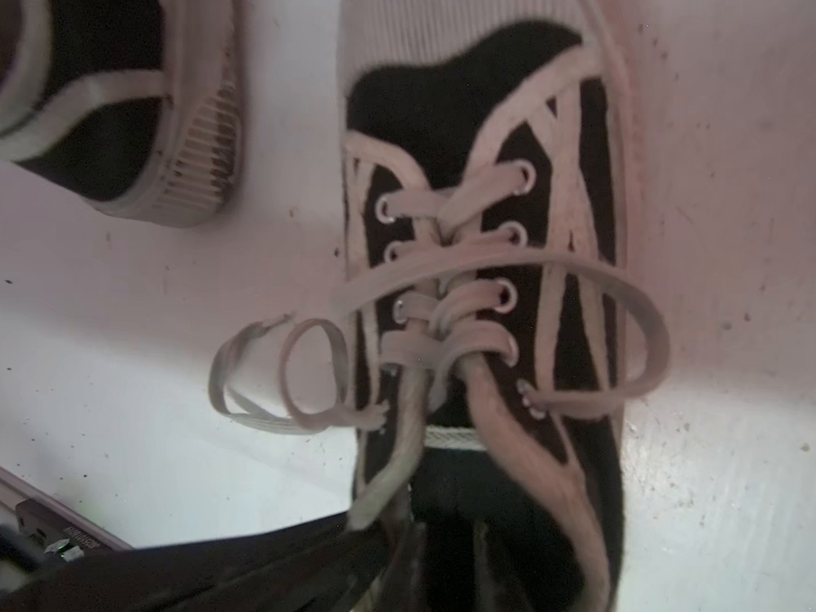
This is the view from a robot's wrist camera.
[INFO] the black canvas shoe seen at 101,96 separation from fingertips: 7.4 in.
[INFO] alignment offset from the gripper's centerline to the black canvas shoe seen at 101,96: Left: 5.1 in and up: 3.8 in.
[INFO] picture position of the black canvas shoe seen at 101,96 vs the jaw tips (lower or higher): Higher.
